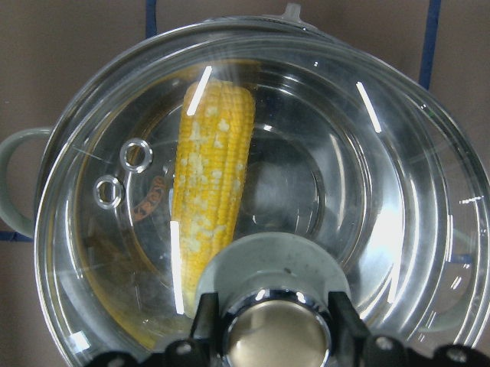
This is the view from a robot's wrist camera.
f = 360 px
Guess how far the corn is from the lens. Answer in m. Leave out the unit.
0.229
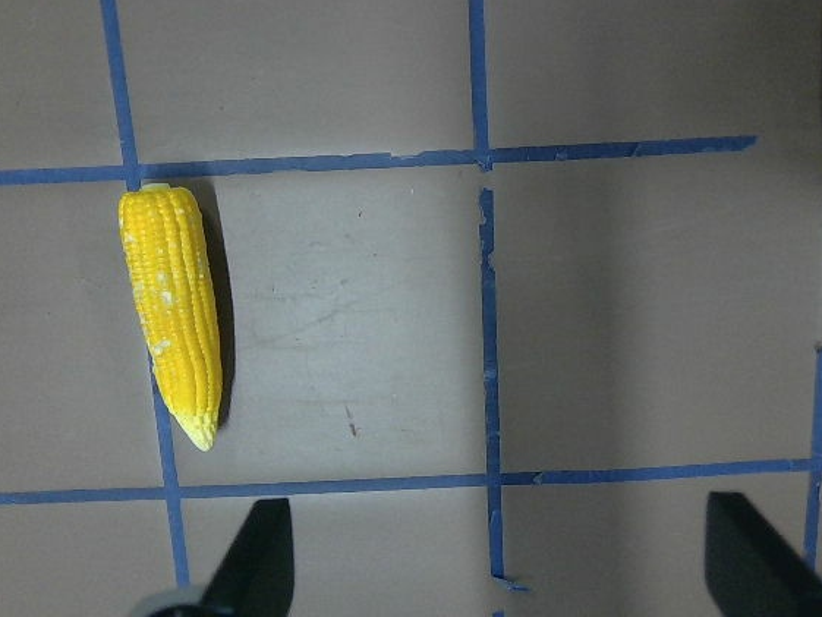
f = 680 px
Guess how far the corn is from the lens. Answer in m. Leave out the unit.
0.424
